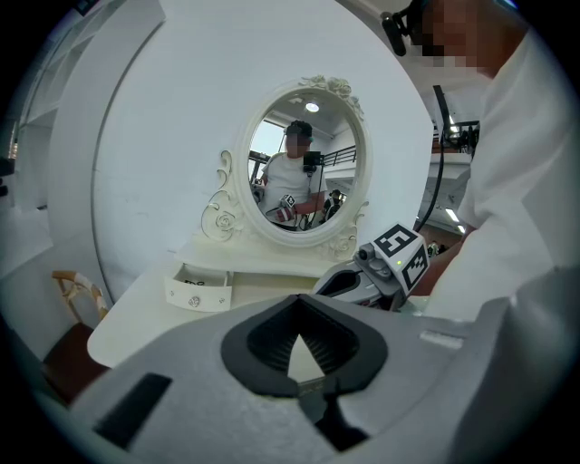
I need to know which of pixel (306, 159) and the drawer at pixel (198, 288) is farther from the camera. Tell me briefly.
Probably pixel (306, 159).
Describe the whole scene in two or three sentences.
A cream dressing table with an ornate oval mirror stands against a pale panel, and one of its small drawers is open. A person in a white top is at the right, near a gripper device with black-and-white markers, and someone is reflected in the mirror. A chair with a brown seat is at the lower left, and part of a grey and black gripper fills the foreground.
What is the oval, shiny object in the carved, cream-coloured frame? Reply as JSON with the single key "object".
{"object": "mirror"}
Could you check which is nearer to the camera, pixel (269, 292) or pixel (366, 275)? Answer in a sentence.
Pretty sure it's pixel (366, 275).
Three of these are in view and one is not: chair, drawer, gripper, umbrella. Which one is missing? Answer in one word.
Umbrella
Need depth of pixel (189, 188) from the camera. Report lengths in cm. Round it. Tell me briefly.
About 41 cm.
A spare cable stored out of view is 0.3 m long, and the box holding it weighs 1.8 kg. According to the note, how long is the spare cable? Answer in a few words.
0.3 m long
